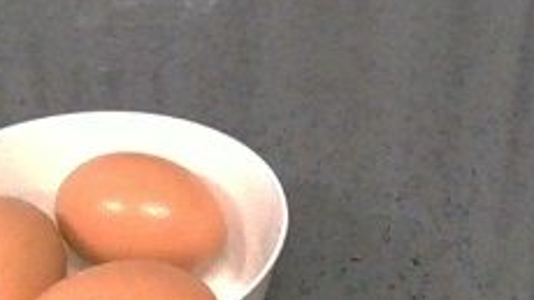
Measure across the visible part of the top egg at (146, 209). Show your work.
Real span ≈ 5.4 cm
Edges: (57, 201), (221, 216)
Span in the image = √((221 - 57)² + (216 - 201)²) = 165 px
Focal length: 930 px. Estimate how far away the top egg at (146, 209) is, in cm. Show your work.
Depth = focal length × real span / span in the image = 930 × 5.4 / 165 = 30.4 cm
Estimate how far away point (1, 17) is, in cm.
51.3
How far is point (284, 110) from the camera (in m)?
0.43
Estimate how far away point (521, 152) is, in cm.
39.9
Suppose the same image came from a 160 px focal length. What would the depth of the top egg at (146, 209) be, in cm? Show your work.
Depth = focal length × real span / span in the image = 160 × 5.4 / 165 = 5.2 cm
